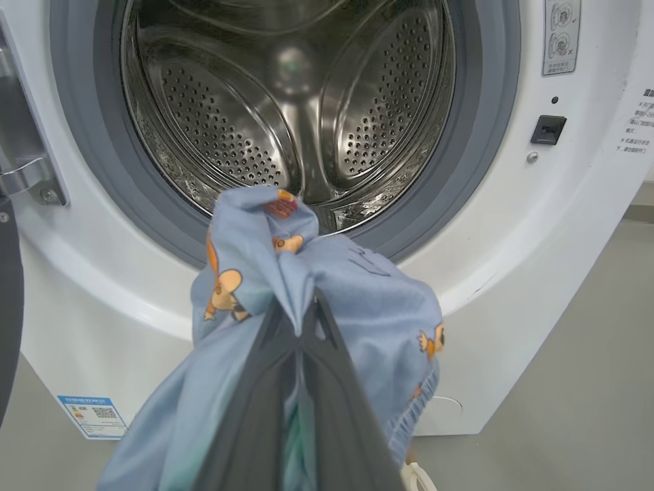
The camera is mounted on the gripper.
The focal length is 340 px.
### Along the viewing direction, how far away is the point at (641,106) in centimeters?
The depth is 24.6 cm.

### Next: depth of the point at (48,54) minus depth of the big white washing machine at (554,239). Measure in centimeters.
Around -10.8 cm, I think.

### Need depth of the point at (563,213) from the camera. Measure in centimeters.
I'd estimate 29.8 cm.

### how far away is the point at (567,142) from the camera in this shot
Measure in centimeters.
Somewhere near 27.5 cm.

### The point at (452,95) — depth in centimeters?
Looks like 27.9 cm.

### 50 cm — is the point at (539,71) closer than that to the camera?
Yep.

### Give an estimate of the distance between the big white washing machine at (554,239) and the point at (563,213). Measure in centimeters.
About 2.8 cm.

